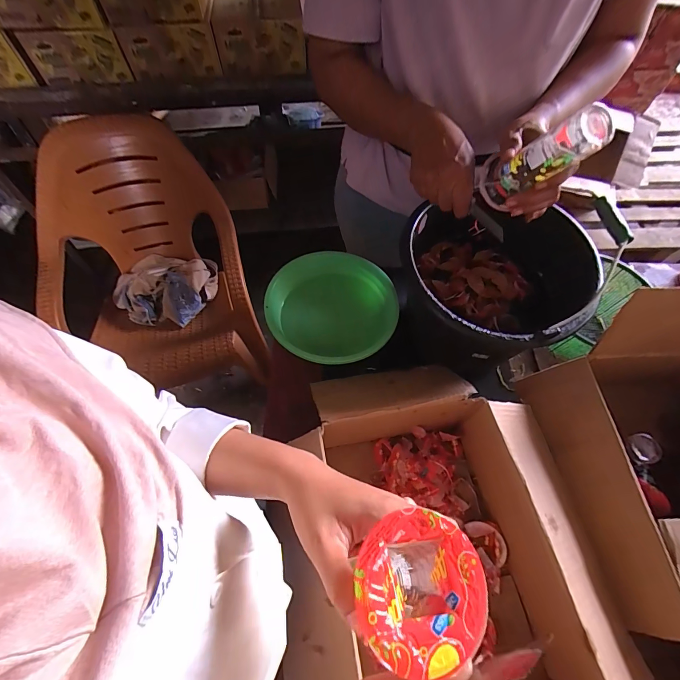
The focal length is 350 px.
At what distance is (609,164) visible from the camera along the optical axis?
1626 mm

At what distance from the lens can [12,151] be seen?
1.059 m

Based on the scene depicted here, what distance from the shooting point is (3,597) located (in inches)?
5.00

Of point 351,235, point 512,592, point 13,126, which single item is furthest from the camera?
point 13,126

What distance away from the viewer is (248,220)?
1414 millimetres

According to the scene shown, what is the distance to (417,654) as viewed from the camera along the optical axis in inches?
6.54

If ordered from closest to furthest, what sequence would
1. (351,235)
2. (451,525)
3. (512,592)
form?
(451,525) → (512,592) → (351,235)

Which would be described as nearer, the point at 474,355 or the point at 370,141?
the point at 474,355

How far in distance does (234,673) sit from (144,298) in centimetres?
110.5

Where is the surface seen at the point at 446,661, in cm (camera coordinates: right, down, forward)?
(5.1, 15.3, 16.7)

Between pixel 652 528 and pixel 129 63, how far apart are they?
1427 mm

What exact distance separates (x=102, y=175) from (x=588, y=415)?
4.378 feet

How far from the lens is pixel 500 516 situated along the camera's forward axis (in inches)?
21.28

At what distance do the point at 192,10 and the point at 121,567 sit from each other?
3.927 feet

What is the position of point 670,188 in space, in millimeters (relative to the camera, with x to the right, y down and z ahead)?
(1749, -802, 1854)

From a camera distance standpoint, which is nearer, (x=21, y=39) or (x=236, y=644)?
(x=236, y=644)

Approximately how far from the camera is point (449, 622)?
0.177 metres

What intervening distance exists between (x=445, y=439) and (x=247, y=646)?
401mm

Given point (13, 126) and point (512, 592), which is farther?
point (13, 126)

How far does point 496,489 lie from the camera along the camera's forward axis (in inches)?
21.58

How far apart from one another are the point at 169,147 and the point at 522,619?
53.00 inches

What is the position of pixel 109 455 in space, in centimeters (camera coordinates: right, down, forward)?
(-12.5, 6.3, 19.0)

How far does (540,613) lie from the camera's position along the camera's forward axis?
477 millimetres
